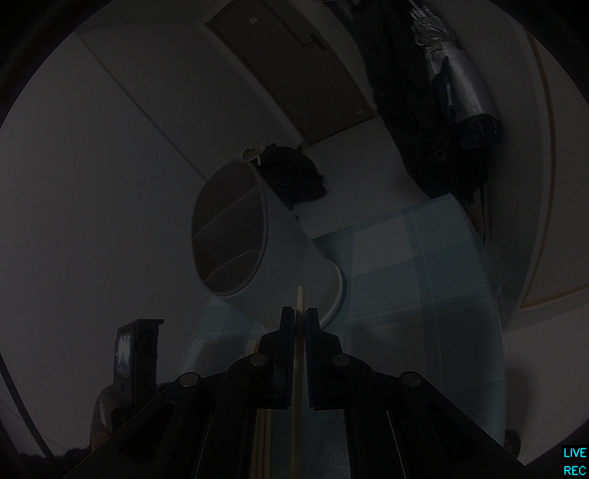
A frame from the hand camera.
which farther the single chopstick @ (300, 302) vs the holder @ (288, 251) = the holder
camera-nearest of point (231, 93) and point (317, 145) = point (231, 93)
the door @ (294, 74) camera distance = 1.77 metres
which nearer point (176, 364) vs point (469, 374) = point (469, 374)
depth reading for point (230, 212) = 0.21 metres
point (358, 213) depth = 1.05 metres
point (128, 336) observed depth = 0.16 metres
